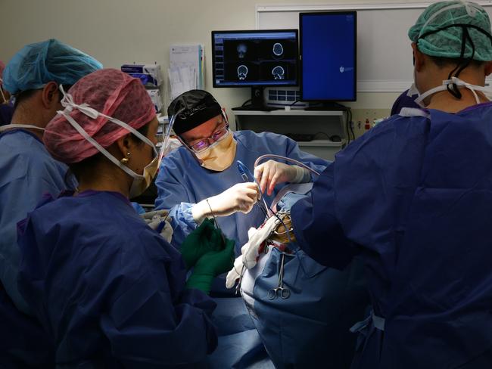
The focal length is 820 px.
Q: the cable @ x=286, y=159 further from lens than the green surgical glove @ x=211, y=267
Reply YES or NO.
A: YES.
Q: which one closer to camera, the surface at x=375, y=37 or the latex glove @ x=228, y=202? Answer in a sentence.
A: In this photo, of the surface at x=375, y=37 and the latex glove @ x=228, y=202, the one closer to the camera is the latex glove @ x=228, y=202.
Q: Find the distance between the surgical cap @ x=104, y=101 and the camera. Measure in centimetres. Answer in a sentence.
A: The estimated depth of the surgical cap @ x=104, y=101 from the camera is 194.1 centimetres.
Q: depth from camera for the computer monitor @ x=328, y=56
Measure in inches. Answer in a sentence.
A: Looking through the camera, the computer monitor @ x=328, y=56 is about 172.5 inches away.
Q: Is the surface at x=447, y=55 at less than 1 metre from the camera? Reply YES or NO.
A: NO.
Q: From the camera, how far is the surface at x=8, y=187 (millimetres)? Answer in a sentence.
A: The distance from the camera to the surface at x=8, y=187 is 2086 millimetres.
